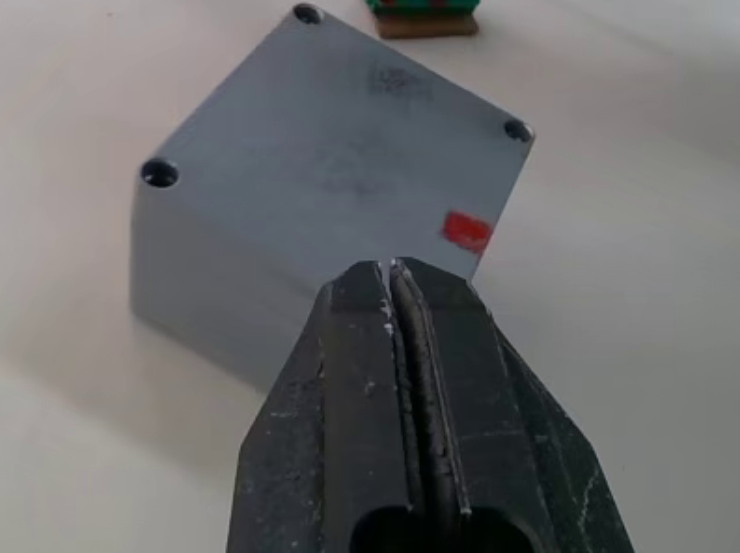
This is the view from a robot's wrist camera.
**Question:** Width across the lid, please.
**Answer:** It's about 6.8 centimetres across.

